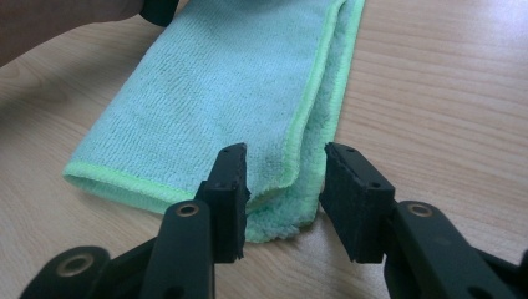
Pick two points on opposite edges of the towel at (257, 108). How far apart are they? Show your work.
Real span ≈ 12.0 cm
Endpoints: (130, 77), (336, 128)
Apparent span = √((336 − 130)² + (128 − 77)²) = 212 px
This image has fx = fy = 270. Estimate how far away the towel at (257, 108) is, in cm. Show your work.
Depth = focal length × real span ÷ apparent span = 270 × 12.0 ÷ 212 = 15.3 cm
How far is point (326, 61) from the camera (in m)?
0.158
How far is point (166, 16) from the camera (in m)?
0.205
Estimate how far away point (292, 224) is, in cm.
11.1
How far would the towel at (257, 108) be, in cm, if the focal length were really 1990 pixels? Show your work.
Depth = focal length × real span ÷ apparent span = 1990 × 12.0 ÷ 212 = 112.6 cm
